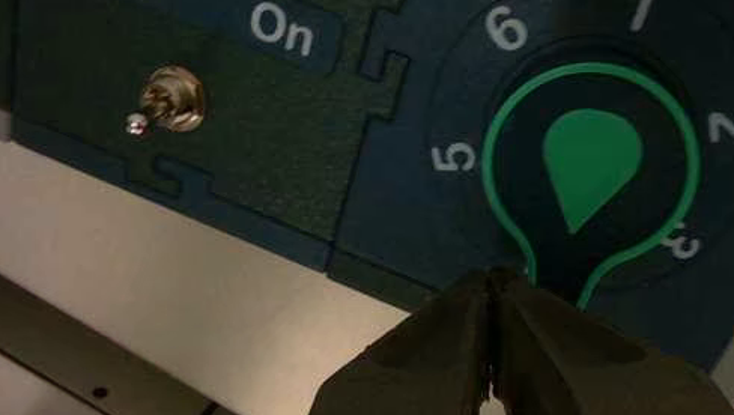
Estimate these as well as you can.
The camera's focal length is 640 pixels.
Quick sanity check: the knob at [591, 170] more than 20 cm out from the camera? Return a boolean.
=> false
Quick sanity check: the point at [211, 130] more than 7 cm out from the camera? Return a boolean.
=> true
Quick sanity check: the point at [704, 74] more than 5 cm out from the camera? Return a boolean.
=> true
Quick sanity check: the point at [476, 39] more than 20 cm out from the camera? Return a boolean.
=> false
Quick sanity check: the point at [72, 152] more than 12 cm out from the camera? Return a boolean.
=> true
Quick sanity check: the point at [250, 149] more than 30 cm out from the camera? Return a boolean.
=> false
